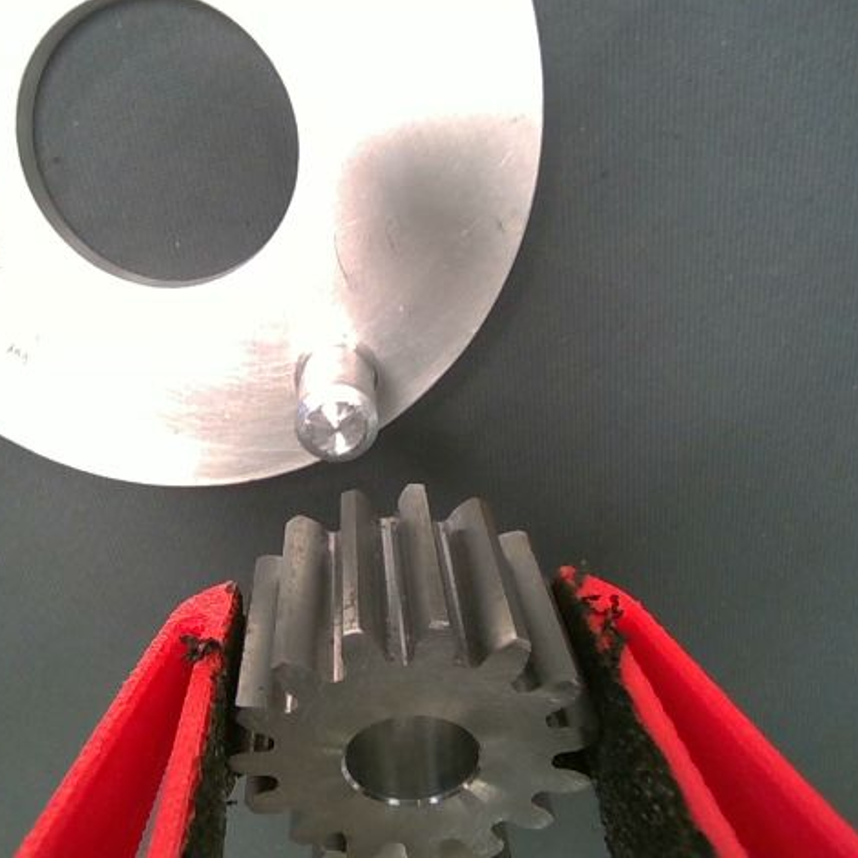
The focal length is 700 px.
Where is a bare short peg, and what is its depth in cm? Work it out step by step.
Pixel: (336, 411)
Opposite edges: (298, 403), (376, 403)
Apparent span = 376 - 298 = 78 px
Physical span: about 1.4 cm
Distance from the camera = focal length * physical span / apparent span = 700 * 1.4 / 78 = 12.6 cm
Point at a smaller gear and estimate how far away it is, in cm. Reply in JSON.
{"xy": [409, 714], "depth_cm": 7.6}
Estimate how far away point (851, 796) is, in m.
0.201
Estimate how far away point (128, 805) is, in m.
0.068
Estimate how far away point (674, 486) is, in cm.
16.2
